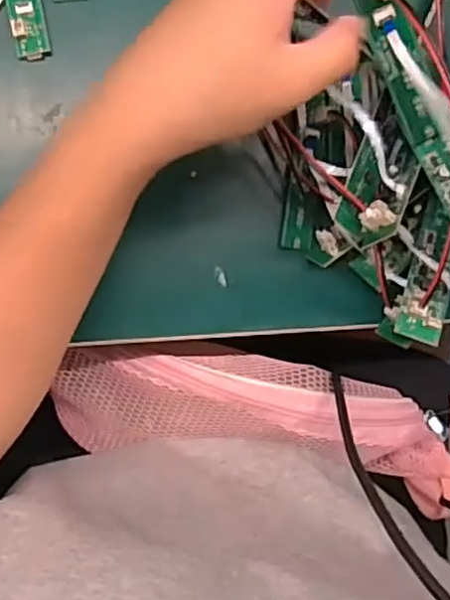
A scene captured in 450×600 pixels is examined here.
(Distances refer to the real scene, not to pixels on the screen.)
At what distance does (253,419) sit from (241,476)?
3.3 centimetres

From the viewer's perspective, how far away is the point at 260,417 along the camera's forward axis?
387mm

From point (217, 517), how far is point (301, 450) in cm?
8.7

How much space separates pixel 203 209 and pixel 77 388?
142mm

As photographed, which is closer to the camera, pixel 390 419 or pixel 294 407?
pixel 294 407

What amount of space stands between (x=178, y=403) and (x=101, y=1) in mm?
229

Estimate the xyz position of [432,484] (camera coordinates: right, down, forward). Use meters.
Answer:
(0.141, 0.125, 0.463)

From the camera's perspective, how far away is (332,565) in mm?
305

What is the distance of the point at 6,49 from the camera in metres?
0.32

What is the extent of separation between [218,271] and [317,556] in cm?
14.5

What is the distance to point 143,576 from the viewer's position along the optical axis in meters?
0.25

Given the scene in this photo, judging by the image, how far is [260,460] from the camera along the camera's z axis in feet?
1.26

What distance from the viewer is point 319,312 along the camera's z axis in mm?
347

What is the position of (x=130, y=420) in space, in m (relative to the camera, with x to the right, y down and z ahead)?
(-0.059, 0.074, 0.404)

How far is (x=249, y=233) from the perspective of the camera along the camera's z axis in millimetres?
344

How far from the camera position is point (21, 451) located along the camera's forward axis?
20.78 inches

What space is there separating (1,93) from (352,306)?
0.21 m

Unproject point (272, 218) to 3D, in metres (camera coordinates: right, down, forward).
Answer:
(0.025, -0.044, 0.344)

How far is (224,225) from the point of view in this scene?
0.34 meters
